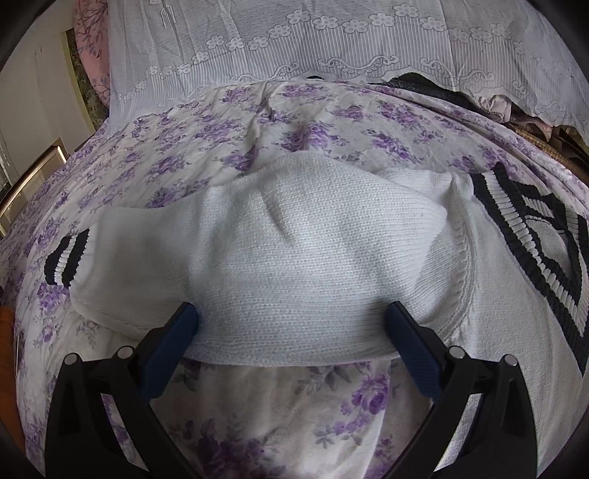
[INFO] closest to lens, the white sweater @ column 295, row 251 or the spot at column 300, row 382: The spot at column 300, row 382
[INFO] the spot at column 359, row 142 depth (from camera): 199 mm
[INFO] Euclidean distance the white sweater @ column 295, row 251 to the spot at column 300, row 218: 18 mm
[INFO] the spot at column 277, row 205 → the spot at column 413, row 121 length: 246 mm
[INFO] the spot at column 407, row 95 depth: 282 mm
